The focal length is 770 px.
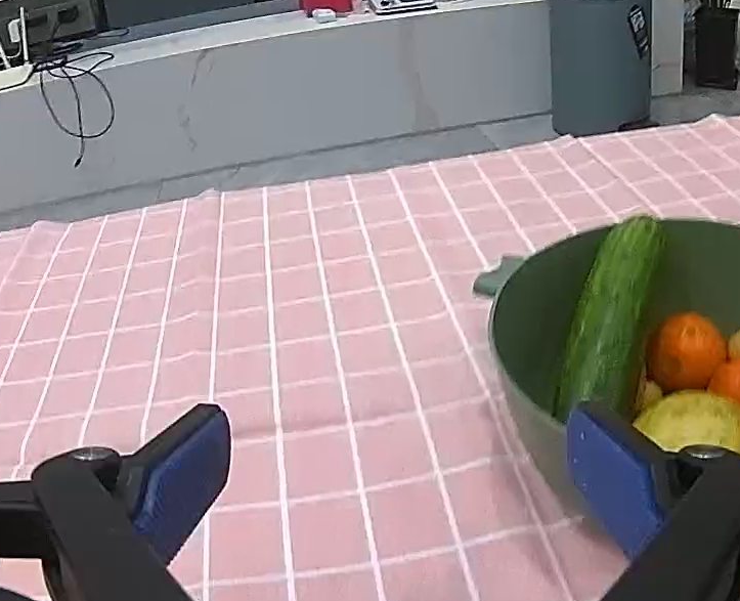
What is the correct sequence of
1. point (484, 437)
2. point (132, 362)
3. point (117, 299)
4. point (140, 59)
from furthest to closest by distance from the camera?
point (140, 59) > point (117, 299) > point (132, 362) > point (484, 437)

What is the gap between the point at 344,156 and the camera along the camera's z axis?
1.83 meters

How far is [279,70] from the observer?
5.668 ft

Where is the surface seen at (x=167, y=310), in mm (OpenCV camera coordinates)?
(-145, 9, 535)

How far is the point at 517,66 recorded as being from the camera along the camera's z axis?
181.8cm

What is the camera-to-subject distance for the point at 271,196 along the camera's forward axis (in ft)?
2.22

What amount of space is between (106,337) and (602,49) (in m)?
1.42

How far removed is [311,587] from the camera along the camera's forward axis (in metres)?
0.33

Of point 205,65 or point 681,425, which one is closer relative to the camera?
point 681,425

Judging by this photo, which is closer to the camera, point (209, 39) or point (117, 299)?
point (117, 299)

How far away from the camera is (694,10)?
1914mm

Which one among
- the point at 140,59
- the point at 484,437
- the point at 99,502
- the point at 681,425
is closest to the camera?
the point at 99,502

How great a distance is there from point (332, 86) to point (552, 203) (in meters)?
1.26

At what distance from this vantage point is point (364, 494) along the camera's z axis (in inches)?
14.53

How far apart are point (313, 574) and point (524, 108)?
171.7cm

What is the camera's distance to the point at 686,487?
0.11 m

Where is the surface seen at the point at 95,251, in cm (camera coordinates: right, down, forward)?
(-23.7, -4.0, 63.0)

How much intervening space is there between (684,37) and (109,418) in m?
2.00

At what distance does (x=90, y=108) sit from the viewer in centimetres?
168.2

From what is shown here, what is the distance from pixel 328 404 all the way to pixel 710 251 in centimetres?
23.1

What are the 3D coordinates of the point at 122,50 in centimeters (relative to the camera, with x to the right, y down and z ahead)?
(-62.2, -60.9, 175.3)

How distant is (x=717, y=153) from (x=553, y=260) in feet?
1.20

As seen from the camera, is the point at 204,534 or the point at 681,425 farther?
the point at 204,534
